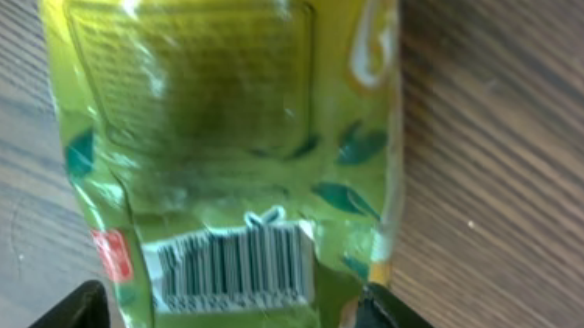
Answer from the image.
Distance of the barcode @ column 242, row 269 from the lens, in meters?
0.09 meters
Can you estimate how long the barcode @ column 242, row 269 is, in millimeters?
30 millimeters
